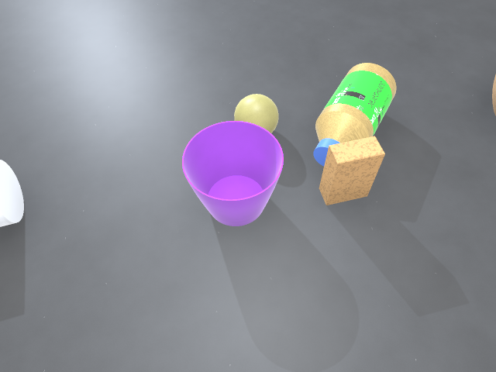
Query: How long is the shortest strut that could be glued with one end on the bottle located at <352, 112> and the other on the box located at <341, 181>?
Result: Approximately 5 mm.
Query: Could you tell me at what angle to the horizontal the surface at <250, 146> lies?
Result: Approximately 78°.
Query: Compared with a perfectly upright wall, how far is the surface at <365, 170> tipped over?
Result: Approximately 0°.
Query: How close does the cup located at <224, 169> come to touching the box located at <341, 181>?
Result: Approximately 43 mm.
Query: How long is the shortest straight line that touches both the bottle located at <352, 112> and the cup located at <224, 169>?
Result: Approximately 50 mm.
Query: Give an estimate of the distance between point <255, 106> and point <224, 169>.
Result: Approximately 74 mm.
